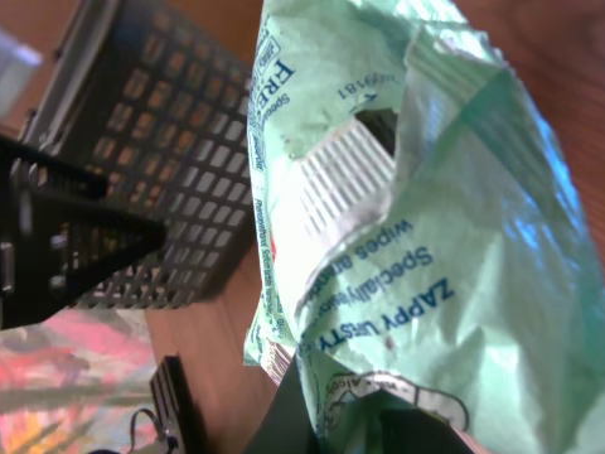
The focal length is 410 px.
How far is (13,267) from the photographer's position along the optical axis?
19.0cm

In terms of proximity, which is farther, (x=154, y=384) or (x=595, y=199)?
(x=154, y=384)

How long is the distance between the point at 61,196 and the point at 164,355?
1.876 feet

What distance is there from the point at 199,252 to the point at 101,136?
203mm

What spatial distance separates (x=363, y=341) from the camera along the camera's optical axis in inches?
2.71

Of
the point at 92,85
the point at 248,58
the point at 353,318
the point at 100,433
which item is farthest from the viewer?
the point at 100,433

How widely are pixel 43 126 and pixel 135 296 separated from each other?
0.763ft

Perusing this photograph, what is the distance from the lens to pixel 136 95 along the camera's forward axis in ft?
1.307

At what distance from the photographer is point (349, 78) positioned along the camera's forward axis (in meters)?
0.089

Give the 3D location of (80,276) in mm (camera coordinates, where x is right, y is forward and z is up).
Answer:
(-112, 216, -25)

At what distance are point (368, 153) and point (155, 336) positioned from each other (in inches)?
30.05

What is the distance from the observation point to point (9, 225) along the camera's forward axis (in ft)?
0.622

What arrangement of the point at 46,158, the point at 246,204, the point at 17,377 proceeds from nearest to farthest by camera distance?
the point at 46,158, the point at 246,204, the point at 17,377

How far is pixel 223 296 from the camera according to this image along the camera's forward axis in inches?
24.56

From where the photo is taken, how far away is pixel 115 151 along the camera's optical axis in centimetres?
42.0

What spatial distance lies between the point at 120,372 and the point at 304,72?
1.222 m

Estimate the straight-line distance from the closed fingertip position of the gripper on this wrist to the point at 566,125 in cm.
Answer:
32.1

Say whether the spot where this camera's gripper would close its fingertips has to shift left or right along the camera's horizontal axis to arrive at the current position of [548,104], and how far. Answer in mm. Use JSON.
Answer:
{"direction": "right", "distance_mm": 200}

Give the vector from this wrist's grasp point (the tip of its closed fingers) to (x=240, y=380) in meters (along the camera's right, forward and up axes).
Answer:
(-0.088, 0.446, -0.165)

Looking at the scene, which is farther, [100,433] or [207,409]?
[100,433]

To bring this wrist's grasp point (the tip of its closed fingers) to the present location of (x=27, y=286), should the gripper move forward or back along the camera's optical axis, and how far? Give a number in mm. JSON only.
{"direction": "forward", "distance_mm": 102}

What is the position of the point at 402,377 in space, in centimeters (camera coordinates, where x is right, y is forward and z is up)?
(1.7, 6.8, -2.5)

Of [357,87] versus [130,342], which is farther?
[130,342]

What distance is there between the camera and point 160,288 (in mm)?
564

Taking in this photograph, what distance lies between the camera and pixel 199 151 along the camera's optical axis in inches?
18.34

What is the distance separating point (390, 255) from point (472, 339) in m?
0.020

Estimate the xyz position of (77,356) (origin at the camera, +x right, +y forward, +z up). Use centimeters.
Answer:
(-55.3, 105.5, -31.9)
